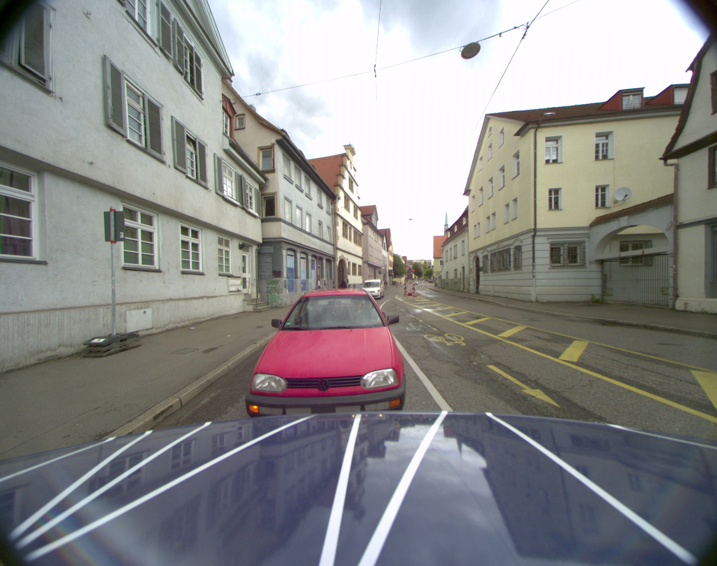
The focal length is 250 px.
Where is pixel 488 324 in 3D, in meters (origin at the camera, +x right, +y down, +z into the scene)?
(4.78, 1.43, 9.35)

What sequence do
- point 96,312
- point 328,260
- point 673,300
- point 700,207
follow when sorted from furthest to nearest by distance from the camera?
point 328,260, point 673,300, point 700,207, point 96,312

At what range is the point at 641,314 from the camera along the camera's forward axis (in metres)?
10.7

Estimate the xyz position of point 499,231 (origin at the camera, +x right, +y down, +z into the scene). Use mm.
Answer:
(10997, -4279, 19770)

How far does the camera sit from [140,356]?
5.43 m

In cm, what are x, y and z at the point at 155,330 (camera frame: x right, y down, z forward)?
(-562, 124, 691)

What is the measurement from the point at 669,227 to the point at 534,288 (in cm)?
598

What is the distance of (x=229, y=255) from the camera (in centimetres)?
1114

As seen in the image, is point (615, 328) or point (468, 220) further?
point (468, 220)

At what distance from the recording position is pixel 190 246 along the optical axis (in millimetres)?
8688

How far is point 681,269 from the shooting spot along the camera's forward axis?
1041cm

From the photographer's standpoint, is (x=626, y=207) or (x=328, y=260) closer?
(x=626, y=207)

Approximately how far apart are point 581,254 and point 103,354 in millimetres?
21586

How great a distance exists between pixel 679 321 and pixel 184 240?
57.3 feet

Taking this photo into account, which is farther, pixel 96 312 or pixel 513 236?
pixel 513 236

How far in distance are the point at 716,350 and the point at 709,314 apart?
6.01 m

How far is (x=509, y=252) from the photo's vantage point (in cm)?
1899

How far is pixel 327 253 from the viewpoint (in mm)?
21812

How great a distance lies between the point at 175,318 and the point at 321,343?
6.85 m

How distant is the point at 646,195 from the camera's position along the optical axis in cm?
1444

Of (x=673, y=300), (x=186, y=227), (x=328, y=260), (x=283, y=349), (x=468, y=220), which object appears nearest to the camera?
(x=283, y=349)

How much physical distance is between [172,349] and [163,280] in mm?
2458

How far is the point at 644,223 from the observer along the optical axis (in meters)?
12.0
